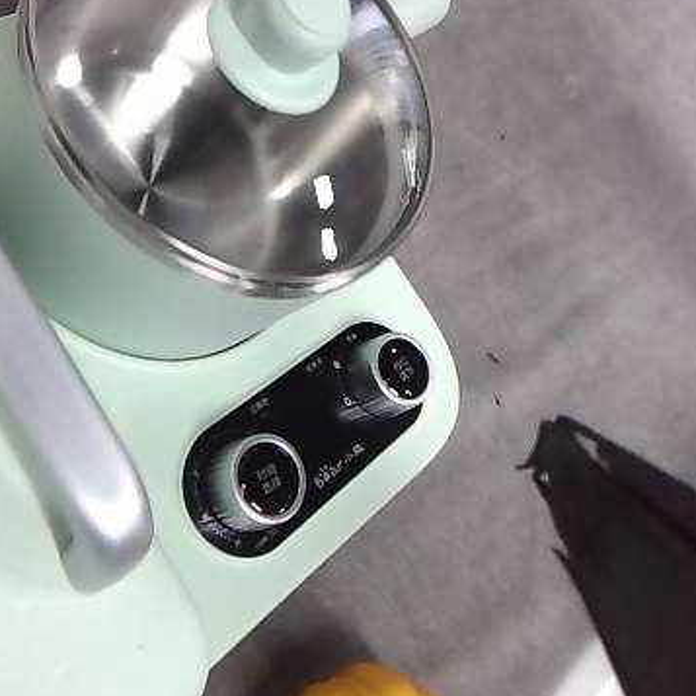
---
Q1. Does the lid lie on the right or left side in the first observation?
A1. left

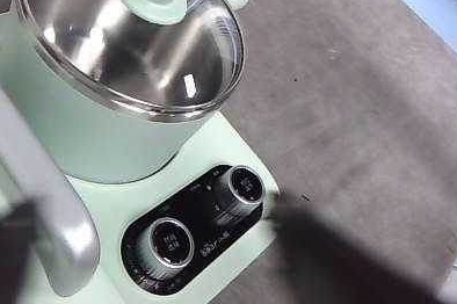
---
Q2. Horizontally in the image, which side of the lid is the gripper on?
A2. right

